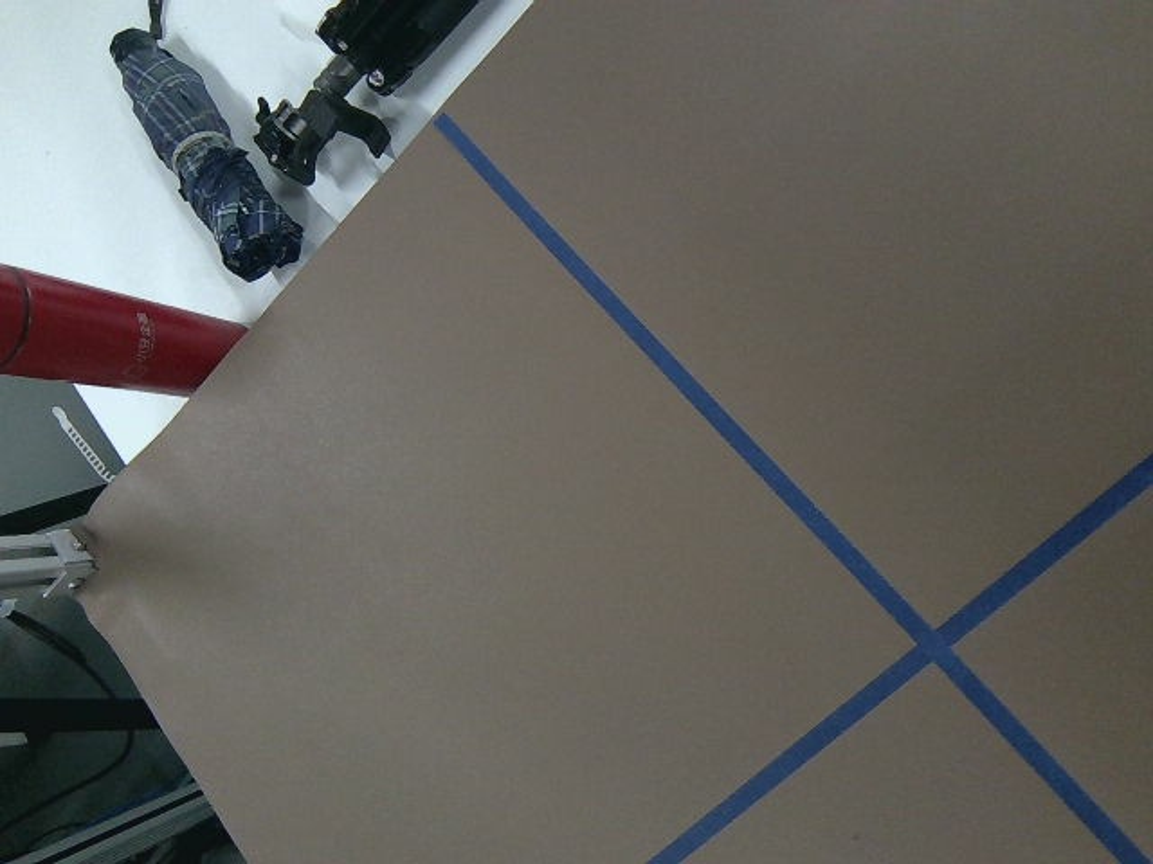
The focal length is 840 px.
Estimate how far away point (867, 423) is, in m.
0.41
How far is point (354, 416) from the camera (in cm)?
50.7
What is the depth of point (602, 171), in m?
0.46
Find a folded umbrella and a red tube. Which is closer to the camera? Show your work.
Folded umbrella: at (208, 155), depth ≈ 62.0 cm
Red tube: at (99, 333), depth ≈ 51.6 cm
Depths: 51.6 < 62.0
Closer: red tube
